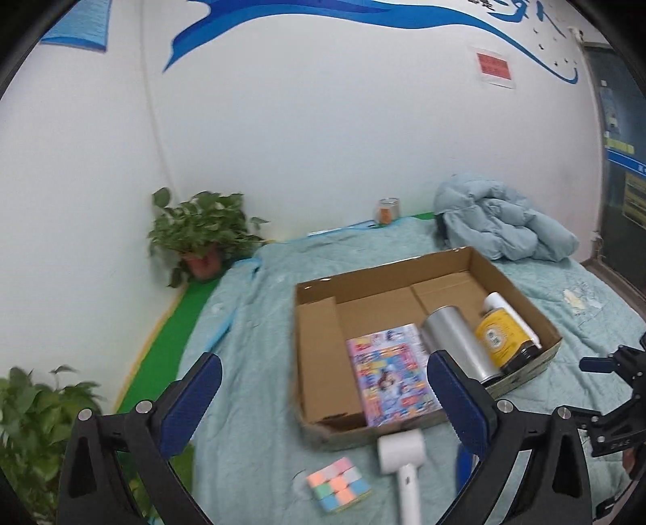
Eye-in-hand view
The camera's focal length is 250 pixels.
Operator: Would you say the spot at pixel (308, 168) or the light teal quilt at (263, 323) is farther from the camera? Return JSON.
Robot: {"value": "spot at pixel (308, 168)"}
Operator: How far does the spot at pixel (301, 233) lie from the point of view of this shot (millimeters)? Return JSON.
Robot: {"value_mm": 1065}
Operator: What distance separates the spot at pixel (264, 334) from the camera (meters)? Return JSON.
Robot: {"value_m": 0.560}
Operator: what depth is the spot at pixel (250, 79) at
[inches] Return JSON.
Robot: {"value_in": 27.5}
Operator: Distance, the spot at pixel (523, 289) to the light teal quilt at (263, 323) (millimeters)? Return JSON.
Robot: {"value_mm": 653}
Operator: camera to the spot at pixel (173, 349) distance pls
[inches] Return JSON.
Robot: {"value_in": 23.9}
